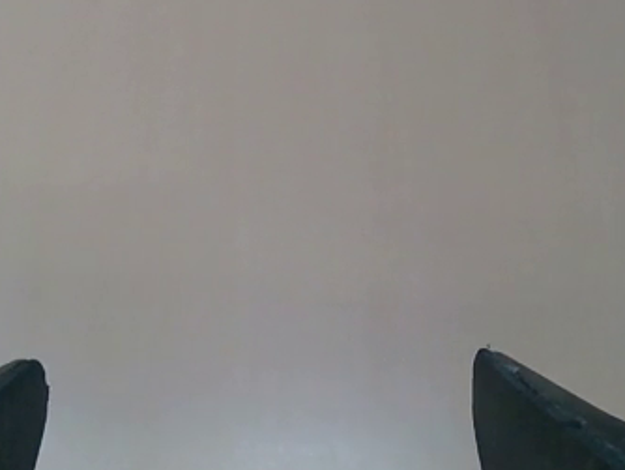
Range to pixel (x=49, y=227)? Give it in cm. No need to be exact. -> 39cm
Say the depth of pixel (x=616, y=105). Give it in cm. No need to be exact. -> 49cm
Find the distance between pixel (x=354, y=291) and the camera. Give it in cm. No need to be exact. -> 41cm
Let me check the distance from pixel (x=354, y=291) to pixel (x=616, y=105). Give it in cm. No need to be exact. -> 22cm
